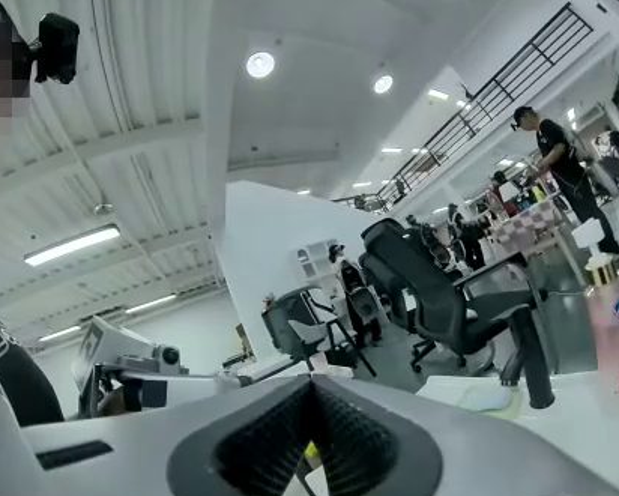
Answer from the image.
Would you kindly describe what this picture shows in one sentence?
It is a tilted, wide-angle view of a bright, white-walled indoor workspace with office chairs, tables and several people, seen from just behind a dark gripper.

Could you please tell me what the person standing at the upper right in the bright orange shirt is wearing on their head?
The person at the upper right is actually wearing a dark shirt, along with a dark cap.

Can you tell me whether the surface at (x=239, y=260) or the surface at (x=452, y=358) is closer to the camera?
surface at (x=452, y=358)

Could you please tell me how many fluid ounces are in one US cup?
8 fluid ounces

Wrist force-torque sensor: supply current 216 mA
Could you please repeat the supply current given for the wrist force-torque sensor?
216 mA

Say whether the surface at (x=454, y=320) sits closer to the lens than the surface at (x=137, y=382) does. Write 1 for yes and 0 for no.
0

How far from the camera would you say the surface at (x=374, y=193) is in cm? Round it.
716

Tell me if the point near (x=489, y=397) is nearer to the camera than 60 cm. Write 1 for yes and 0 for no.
1

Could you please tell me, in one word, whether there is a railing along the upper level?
Yes

